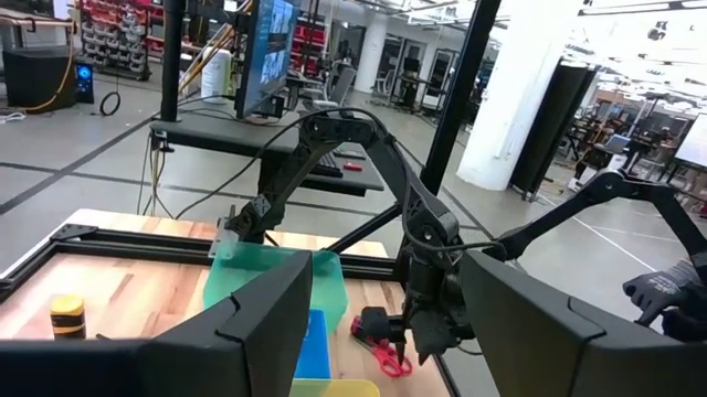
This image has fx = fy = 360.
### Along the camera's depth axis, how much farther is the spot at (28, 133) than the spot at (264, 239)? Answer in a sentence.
The front-to-back separation from the spot at (264, 239) back to the spot at (28, 133) is 2.39 m.

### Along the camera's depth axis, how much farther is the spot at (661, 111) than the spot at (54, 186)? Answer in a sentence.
The front-to-back separation from the spot at (54, 186) back to the spot at (661, 111) is 2.09 m.

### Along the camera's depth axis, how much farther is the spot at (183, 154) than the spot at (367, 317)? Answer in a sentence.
The front-to-back separation from the spot at (367, 317) back to the spot at (183, 154) is 2.97 m.

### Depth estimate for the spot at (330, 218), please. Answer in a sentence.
The distance between the camera and the spot at (330, 218) comes out to 2.94 m.

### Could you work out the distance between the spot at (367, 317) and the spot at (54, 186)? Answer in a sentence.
The actual distance between the spot at (367, 317) and the spot at (54, 186) is close to 2.96 m.

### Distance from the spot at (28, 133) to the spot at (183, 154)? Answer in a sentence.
Going straight from the spot at (183, 154) to the spot at (28, 133) covers 1.32 m.

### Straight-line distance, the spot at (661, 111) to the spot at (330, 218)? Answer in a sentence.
The direct distance between the spot at (661, 111) and the spot at (330, 218) works out to 4.73 m.

